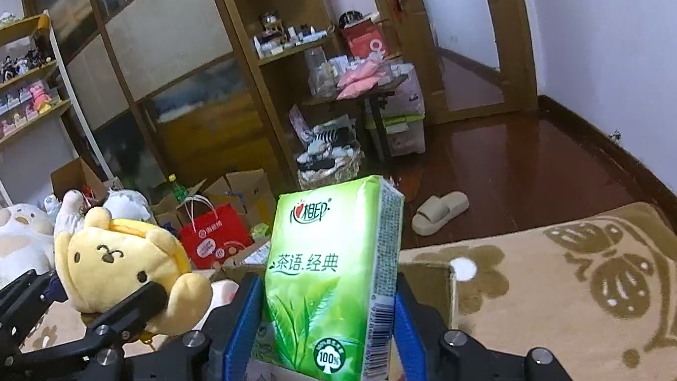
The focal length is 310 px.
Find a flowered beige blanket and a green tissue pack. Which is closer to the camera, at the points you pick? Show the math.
Flowered beige blanket: at (582, 276), depth: about 24.1 cm
Green tissue pack: at (326, 323), depth: about 9.3 cm
Compare the depths: 9.3 < 24.1
Closer to the camera: green tissue pack
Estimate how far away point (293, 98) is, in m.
1.412
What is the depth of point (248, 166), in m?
1.468
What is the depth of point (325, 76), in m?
1.160
